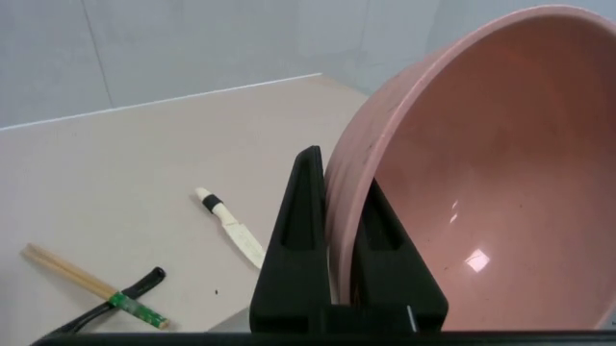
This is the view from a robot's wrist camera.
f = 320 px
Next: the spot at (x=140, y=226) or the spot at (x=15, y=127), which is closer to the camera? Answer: The spot at (x=140, y=226)
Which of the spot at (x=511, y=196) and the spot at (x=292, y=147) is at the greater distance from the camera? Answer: The spot at (x=292, y=147)
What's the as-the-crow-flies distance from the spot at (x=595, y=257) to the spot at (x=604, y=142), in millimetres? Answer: 54 mm
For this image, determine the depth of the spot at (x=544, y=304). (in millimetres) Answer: 150 mm
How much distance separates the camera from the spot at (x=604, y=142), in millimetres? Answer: 135 mm
